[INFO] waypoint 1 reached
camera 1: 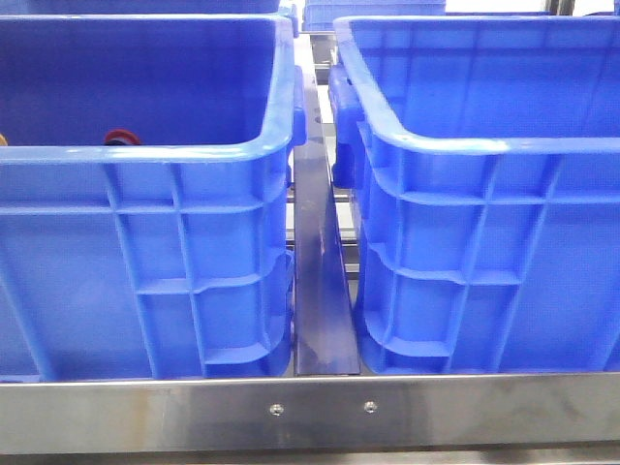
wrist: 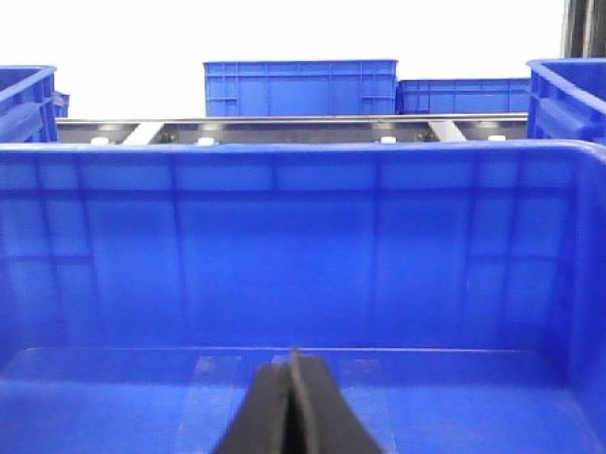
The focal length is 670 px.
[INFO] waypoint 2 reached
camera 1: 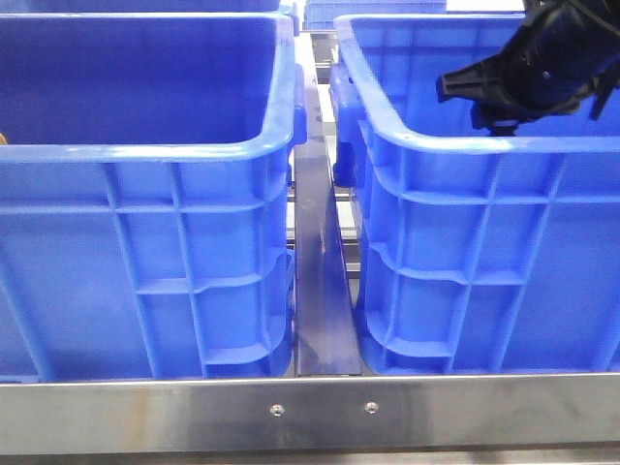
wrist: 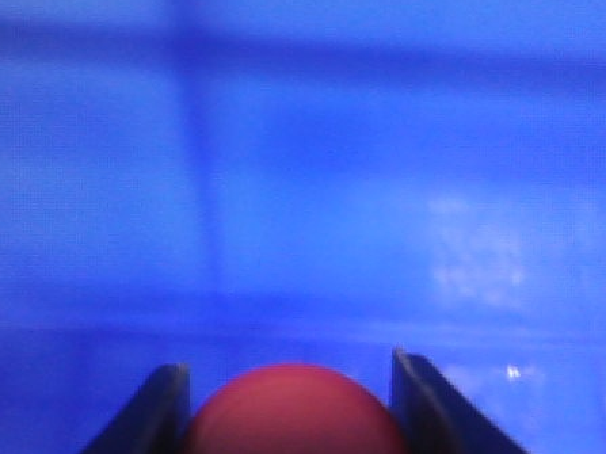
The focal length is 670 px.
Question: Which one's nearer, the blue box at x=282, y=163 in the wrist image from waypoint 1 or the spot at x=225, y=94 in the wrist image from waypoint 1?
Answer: The blue box at x=282, y=163 in the wrist image from waypoint 1.

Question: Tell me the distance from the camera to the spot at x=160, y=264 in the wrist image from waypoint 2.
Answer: 7 inches.

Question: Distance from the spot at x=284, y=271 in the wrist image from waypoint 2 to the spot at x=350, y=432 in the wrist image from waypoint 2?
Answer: 3 inches.

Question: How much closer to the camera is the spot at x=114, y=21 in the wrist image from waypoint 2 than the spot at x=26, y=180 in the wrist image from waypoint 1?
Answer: 14 inches.

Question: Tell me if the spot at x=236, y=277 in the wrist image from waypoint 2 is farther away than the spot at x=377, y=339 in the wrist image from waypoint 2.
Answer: No.

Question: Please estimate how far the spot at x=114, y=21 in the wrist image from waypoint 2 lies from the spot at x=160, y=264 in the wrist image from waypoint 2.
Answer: 3 inches.

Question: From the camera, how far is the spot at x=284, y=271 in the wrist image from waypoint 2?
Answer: 7 inches.

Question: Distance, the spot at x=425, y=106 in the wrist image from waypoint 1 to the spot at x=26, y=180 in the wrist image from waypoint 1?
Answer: 60 inches.

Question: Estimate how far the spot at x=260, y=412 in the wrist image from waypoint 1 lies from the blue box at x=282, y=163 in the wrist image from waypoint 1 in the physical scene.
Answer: 14 inches.

